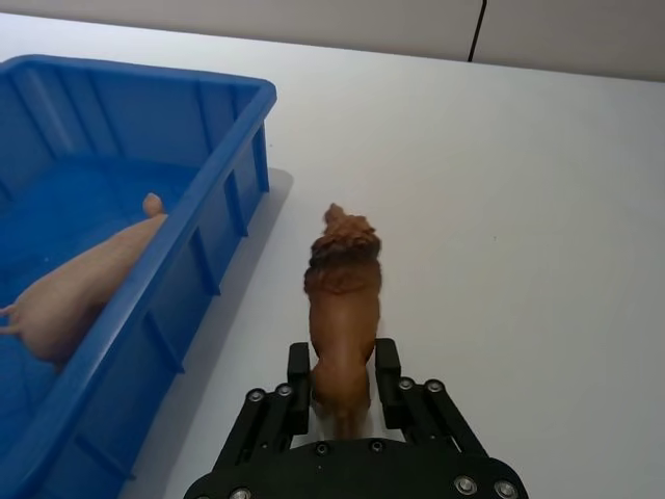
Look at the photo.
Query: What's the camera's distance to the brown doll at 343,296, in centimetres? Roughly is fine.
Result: 17
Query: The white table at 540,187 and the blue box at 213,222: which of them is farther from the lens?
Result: white table
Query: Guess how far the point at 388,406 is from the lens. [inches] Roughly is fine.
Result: 6
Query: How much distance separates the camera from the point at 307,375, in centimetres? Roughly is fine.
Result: 15
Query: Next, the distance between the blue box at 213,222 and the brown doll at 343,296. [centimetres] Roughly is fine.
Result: 8
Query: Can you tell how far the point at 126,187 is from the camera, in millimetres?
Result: 289
